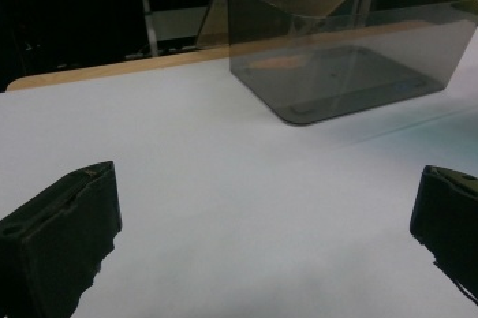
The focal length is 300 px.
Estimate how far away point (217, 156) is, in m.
0.255
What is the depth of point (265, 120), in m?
0.297
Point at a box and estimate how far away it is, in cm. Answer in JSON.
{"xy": [331, 66], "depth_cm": 25.8}
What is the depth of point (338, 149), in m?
0.262
